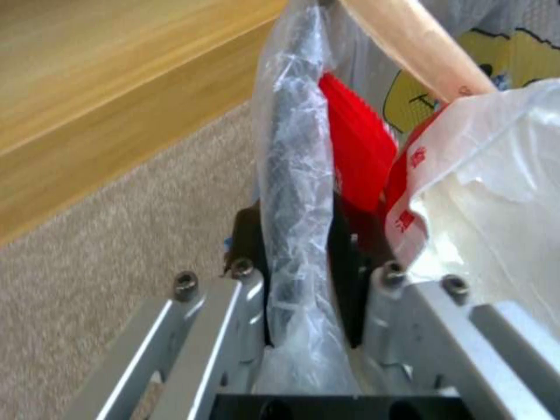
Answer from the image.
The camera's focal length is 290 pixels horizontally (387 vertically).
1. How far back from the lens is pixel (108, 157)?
0.355 metres
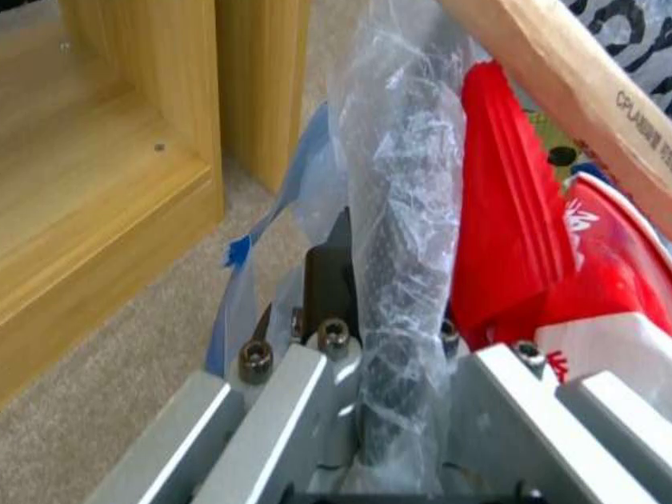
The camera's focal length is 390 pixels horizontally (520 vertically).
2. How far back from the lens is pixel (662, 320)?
0.118 metres
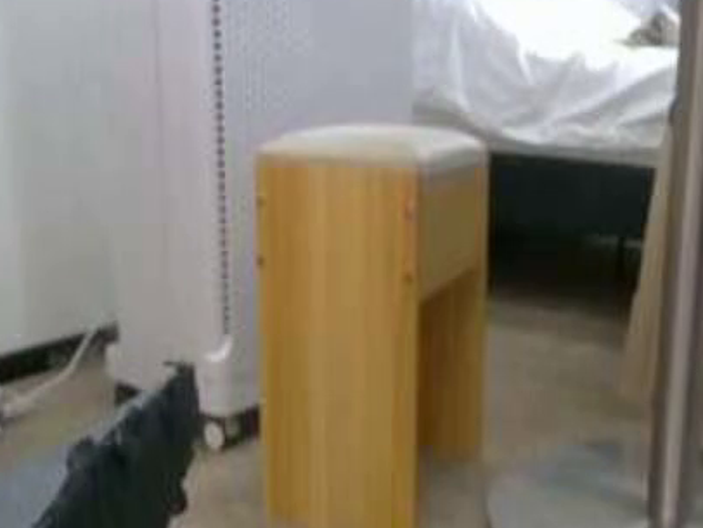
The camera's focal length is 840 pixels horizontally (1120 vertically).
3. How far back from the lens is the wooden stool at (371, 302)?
1.148 metres
